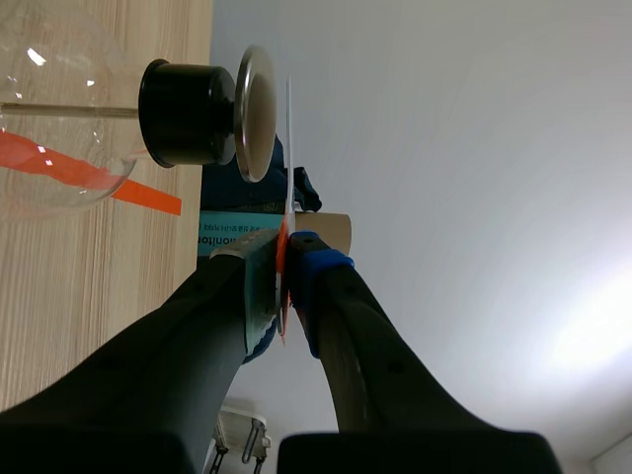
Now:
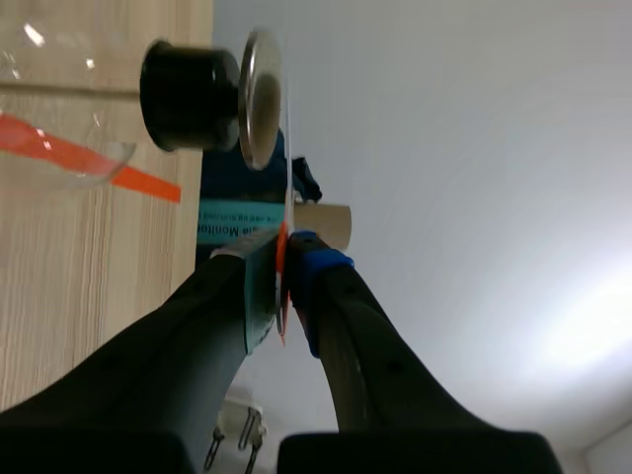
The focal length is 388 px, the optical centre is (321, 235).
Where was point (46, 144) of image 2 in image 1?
[48, 161]
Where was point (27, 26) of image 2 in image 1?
[28, 48]
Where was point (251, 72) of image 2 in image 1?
[246, 88]
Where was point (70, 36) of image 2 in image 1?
[70, 55]
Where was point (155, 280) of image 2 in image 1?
[156, 293]
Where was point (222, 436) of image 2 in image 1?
[226, 450]
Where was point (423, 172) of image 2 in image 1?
[421, 179]
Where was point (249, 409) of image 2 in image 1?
[252, 420]
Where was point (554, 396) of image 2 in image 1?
[560, 401]
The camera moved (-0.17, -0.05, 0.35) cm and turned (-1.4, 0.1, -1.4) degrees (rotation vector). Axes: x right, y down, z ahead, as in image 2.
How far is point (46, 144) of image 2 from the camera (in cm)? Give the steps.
Match in image 1: (48, 161)
Lens distortion: small
Corrected for the turn = (48, 161) rotated by (1.4, -0.1, 1.4) degrees = (48, 144)
Parallax in x = 48 - 46 = 2 px, too small to triangulate
Depth: about 23.7 cm
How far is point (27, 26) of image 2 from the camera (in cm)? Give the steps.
Match in image 1: (28, 48)
Lens distortion: too large to triangulate
Depth: about 21.8 cm
